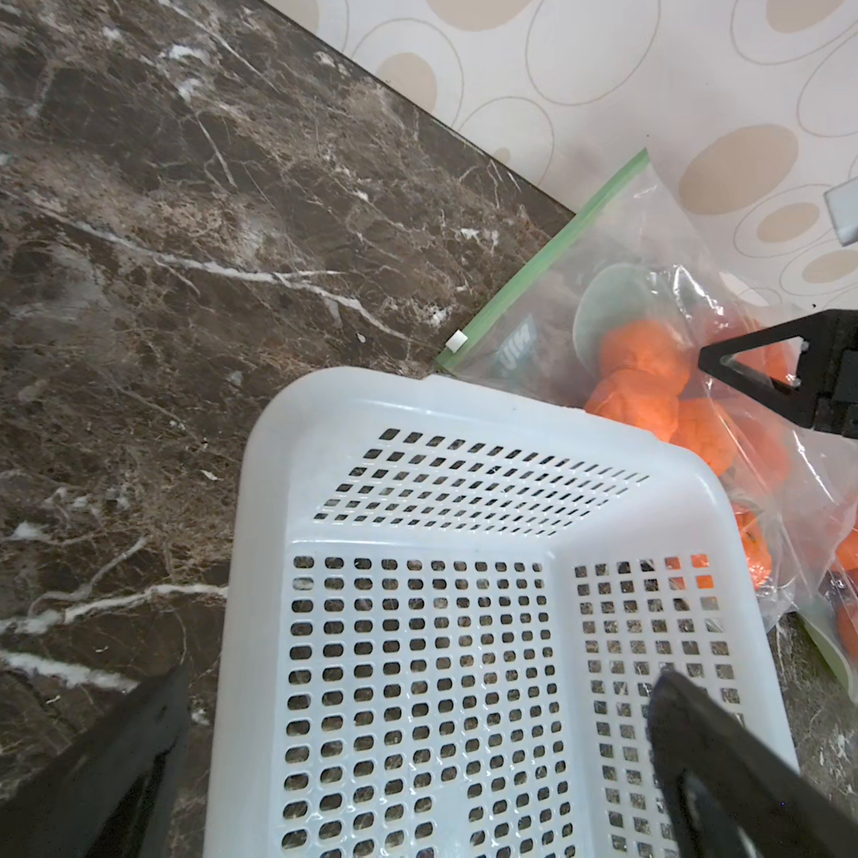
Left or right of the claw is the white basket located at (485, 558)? right
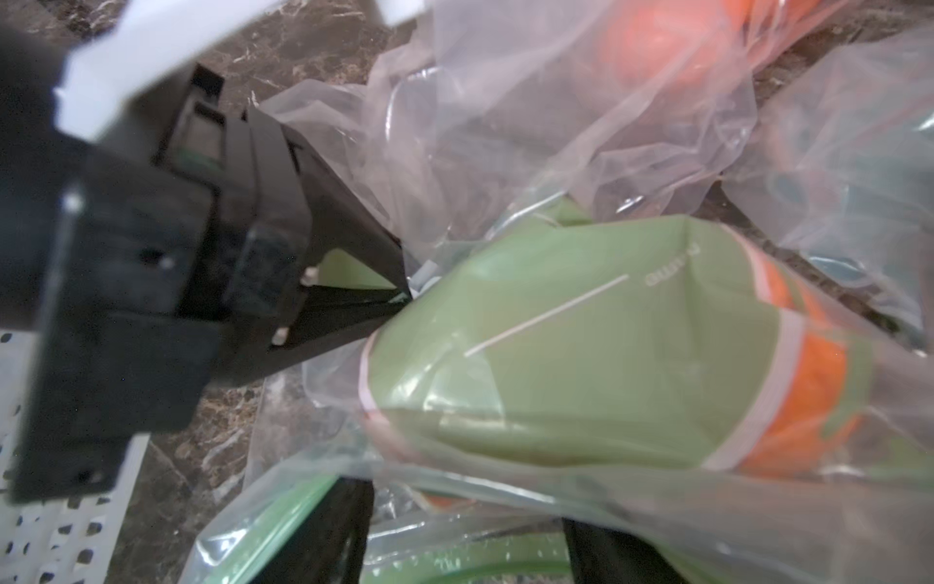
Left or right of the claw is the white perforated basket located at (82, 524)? left
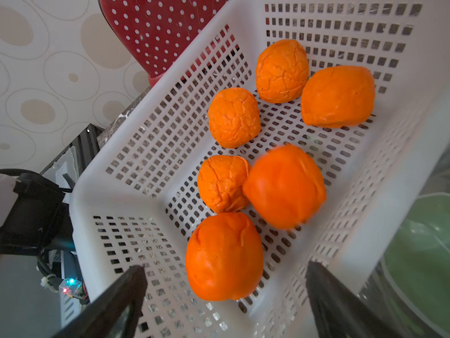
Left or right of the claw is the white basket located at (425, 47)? right
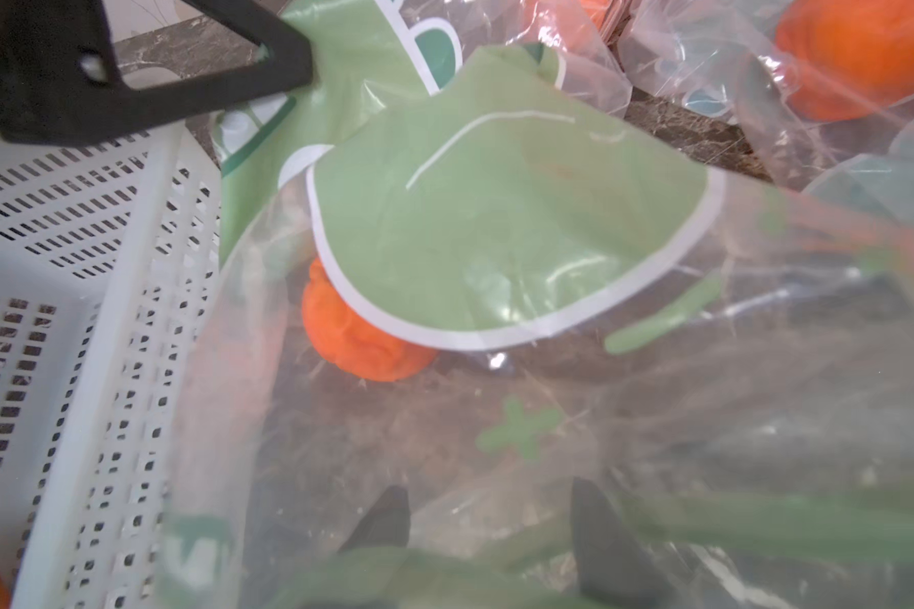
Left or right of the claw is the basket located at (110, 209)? left
